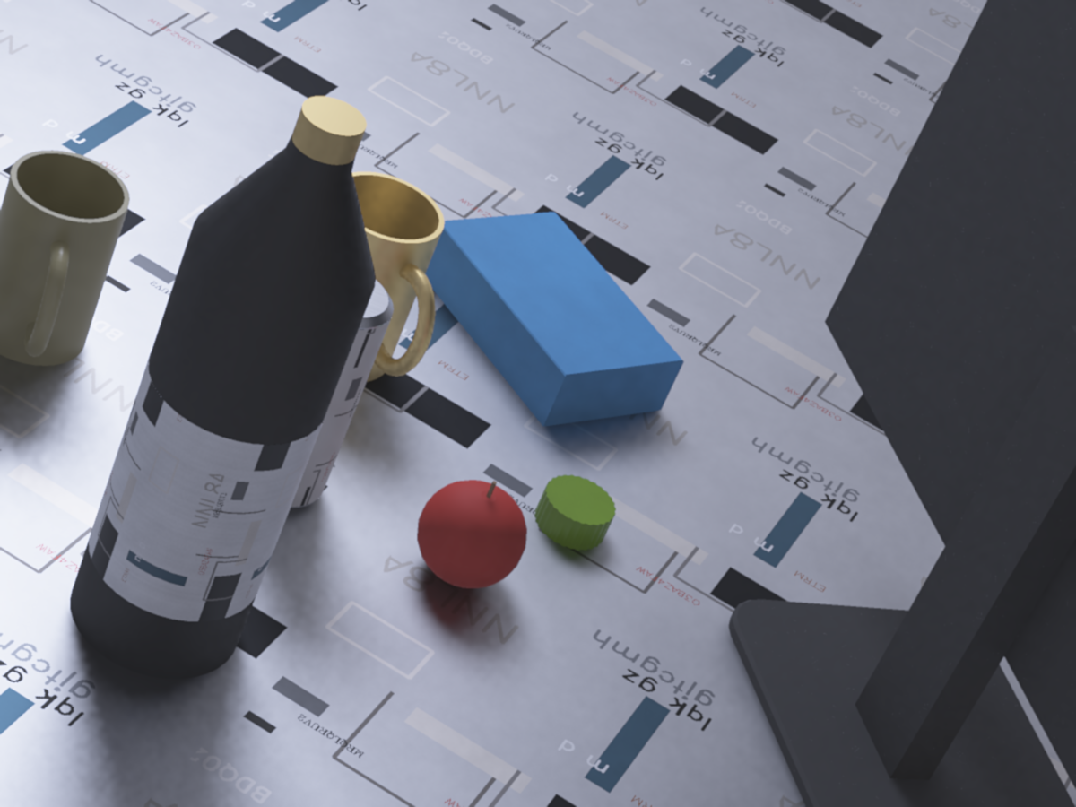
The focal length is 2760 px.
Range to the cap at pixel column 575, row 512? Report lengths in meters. 1.56 m
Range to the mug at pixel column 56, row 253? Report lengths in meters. 1.46 m
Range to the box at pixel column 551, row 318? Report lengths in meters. 1.66 m
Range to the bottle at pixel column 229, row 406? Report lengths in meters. 1.27 m
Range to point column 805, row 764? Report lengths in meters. 1.47 m
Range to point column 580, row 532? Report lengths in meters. 1.56 m
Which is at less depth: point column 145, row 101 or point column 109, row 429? point column 109, row 429
